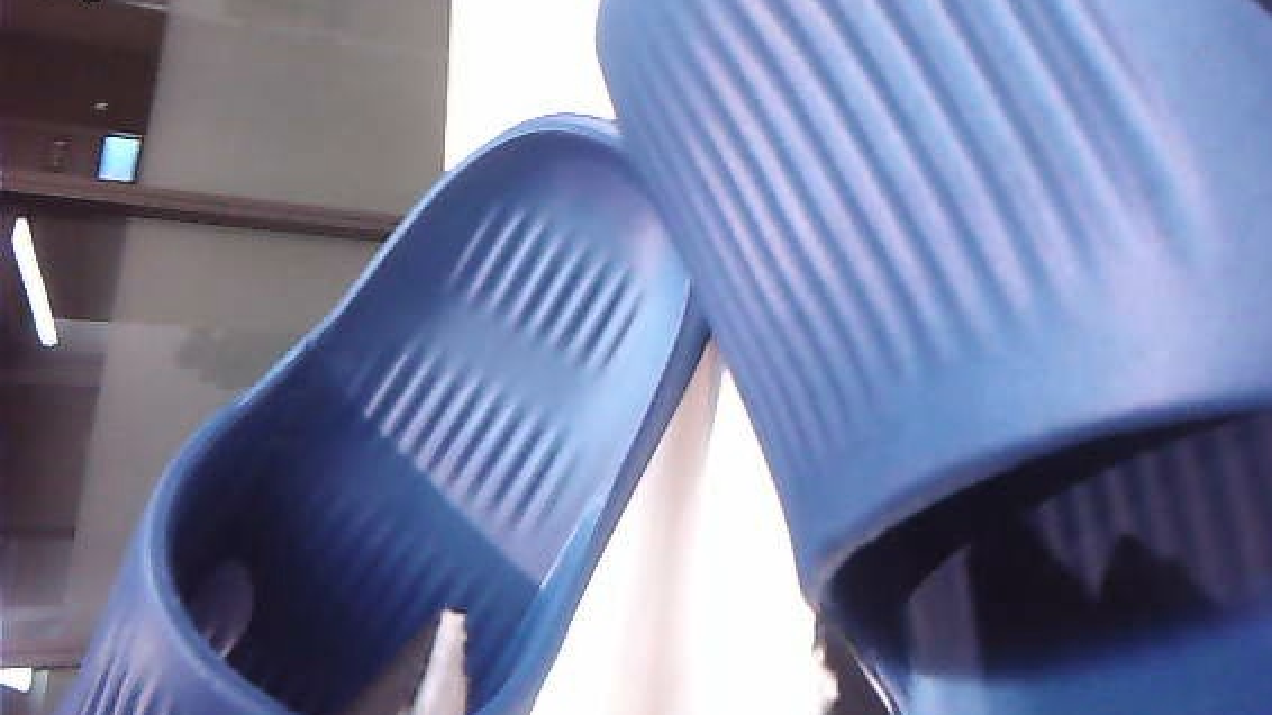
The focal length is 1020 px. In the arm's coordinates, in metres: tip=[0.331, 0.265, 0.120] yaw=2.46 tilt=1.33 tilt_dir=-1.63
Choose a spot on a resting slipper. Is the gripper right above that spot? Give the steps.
Resting slipper: at (1057, 154)
Spot straight below the gripper: (1203, 648)
Error right in the image ~ 0.022 m (as if seen from straight overhead; perspective puts the point's pixel left of the landing spot)
Error up in the image ~ 0.047 m
Image right, in the arm's axes = (cos(yaw), sin(yaw)) = (cos(2.46), sin(2.46)) = (-0.777, 0.630)
Image up, in the arm's axes = (-sin(yaw), cos(yaw)) = (-0.630, -0.777)
Move = error right * image right + error up * image up = 0.022 * (-0.777, 0.630) + 0.047 * (-0.630, -0.777) = (-0.047, -0.023) m
New position = tip + move = (0.331, 0.265) + (-0.047, -0.023) = (0.284, 0.242) m
Length of the move = sqrt((-0.047)**2 + (-0.023)**2) = 0.052 m
Lined up (within 0.02 m)? 0.052 >= 0.02, so no
